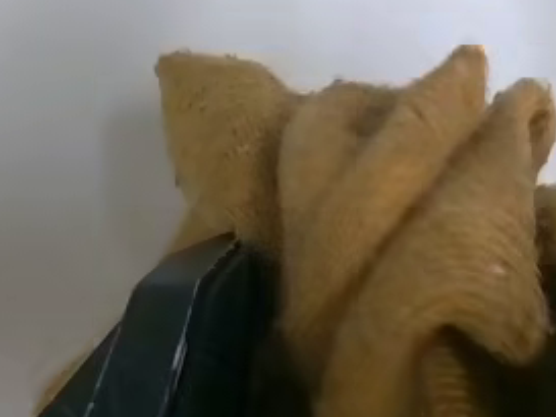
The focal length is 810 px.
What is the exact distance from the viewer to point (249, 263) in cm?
9.0

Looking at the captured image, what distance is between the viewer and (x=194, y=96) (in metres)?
0.11

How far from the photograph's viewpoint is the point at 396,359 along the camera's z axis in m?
0.08

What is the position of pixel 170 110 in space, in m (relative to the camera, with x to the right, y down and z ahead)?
(-0.016, -0.014, 0.119)

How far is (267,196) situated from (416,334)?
30mm

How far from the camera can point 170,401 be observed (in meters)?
0.07

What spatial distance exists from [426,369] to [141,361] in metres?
0.03

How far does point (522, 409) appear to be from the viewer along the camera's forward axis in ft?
0.28

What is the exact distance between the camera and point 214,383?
7.5 cm

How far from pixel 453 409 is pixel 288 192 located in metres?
0.03

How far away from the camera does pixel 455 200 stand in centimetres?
8.6

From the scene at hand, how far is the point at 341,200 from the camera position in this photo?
8.7cm

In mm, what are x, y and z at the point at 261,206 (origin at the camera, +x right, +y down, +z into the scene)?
(-2, 0, 99)

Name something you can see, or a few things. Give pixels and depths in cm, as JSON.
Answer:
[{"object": "mustard-yellow sock", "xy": [396, 300], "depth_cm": 7.8}]

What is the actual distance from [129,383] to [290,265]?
0.083 ft
